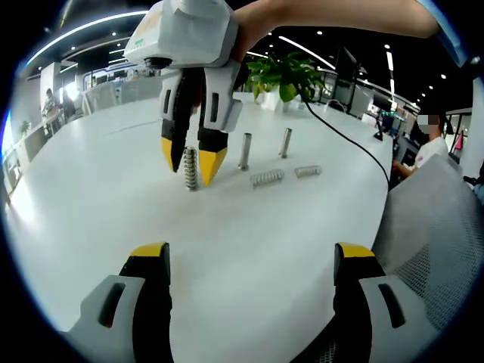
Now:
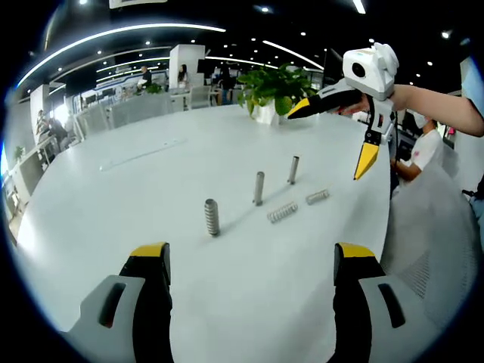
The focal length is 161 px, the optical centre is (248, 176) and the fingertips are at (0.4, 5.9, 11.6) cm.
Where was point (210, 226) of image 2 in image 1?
[189, 177]
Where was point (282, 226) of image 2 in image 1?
[266, 192]
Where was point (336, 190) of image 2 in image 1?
[329, 170]
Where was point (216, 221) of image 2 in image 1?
[196, 174]
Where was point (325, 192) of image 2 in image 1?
[317, 168]
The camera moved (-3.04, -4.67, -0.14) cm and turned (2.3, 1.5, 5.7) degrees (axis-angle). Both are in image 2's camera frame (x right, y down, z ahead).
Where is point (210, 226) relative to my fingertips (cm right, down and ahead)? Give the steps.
In image 1: (189, 177)
Lens distortion: too large to triangulate
Depth by eye ≈ 19.1 cm
Right of the camera ≈ -4.7 cm
Down from the camera ≈ 6.2 cm
Offset = (right, down, depth) - fingertips = (-4.7, 6.2, 19.1) - (0.4, 5.9, 11.6) = (-5.1, 0.3, 7.5) cm
Between the fingers? no
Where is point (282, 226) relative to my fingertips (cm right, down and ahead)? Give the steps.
In image 1: (266, 192)
Lens distortion: too large to triangulate
Depth by eye ≈ 22.4 cm
Right of the camera ≈ 5.1 cm
Down from the camera ≈ 7.3 cm
Offset = (right, down, depth) - fingertips = (5.1, 7.3, 22.4) - (0.4, 5.9, 11.6) = (4.7, 1.4, 10.8) cm
Between the fingers? no
